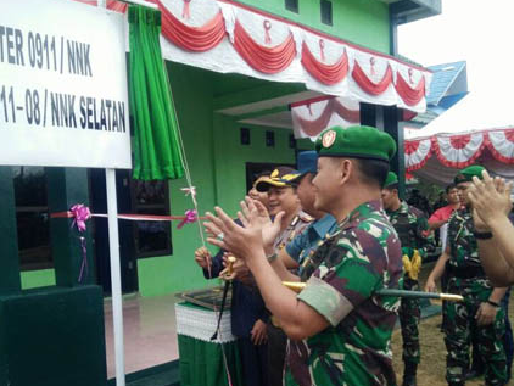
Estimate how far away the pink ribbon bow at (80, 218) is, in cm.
357.2
